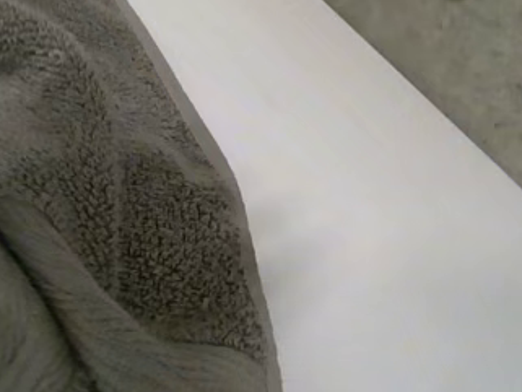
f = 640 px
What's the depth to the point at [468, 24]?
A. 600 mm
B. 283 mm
A.
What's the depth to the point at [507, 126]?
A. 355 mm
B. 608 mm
B.
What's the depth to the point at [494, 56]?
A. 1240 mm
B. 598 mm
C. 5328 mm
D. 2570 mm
B.
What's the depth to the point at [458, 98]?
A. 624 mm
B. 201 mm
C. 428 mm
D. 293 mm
A.
